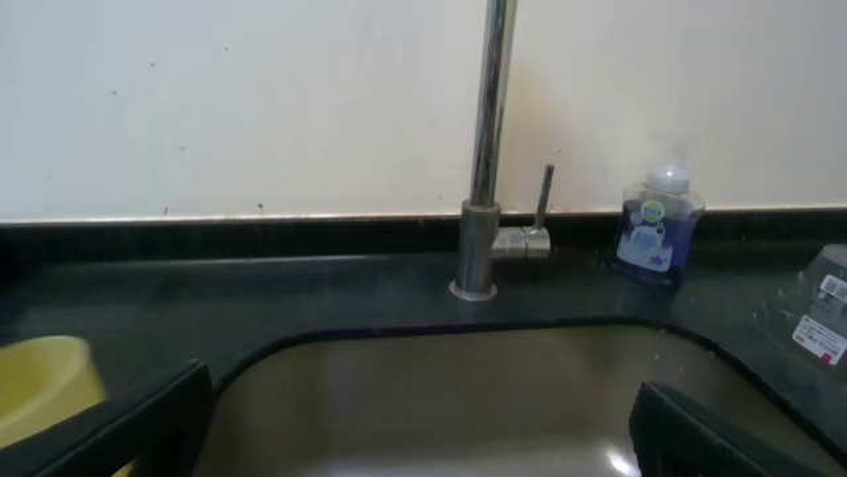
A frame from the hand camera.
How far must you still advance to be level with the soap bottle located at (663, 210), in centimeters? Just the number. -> 34.8
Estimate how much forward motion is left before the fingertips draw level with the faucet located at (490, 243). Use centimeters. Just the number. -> 28.9
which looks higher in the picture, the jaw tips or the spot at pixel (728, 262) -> The spot at pixel (728, 262).
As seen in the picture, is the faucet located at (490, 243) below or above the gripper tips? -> Above.
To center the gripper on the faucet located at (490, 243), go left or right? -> right
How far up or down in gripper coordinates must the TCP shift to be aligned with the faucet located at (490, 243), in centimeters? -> down: 11.7
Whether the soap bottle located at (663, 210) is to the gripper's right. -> Yep.
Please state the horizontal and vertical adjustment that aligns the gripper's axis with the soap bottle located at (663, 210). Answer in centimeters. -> right: 24.6; down: 10.7
